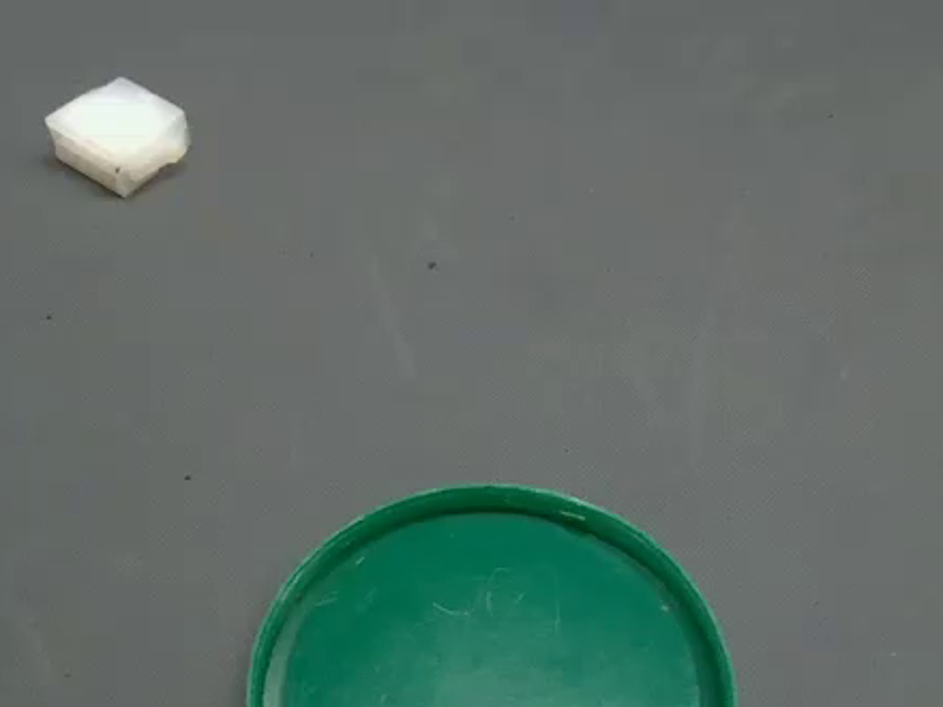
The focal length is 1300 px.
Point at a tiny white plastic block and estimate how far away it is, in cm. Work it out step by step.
Location: (118, 133)
Edge pixels: (72, 166), (167, 101)
Size in pixels = √((167 − 72)² + (166 − 101)²) = 115 px
Real size ≈ 2.9 cm
Distance = focal length × real size / size in pixels = 1300 × 2.9 / 115 = 32.8 cm
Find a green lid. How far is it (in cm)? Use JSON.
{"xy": [481, 630], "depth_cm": 24.7}
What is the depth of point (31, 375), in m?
0.289
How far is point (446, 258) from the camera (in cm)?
30.8
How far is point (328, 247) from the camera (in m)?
0.310
